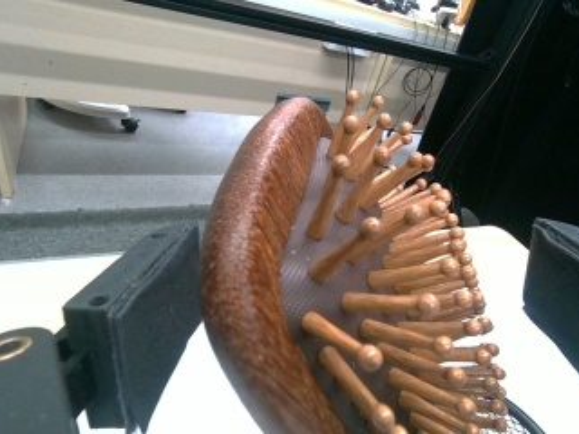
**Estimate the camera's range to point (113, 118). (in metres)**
1.70 meters

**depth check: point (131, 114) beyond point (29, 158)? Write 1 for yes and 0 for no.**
1

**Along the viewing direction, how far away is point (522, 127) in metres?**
1.26 meters

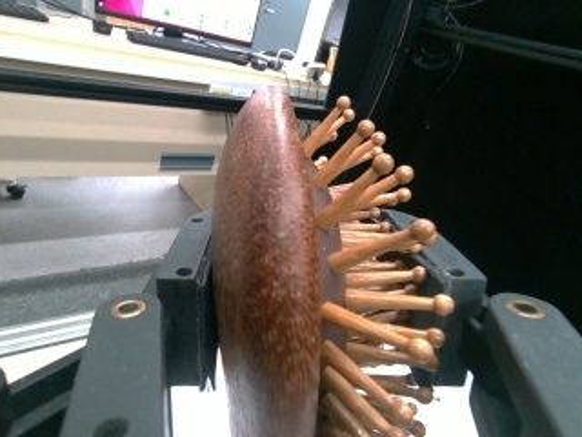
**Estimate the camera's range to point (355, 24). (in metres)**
1.22 meters

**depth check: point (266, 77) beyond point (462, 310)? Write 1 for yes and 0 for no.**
1

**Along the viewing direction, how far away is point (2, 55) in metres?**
0.91 meters

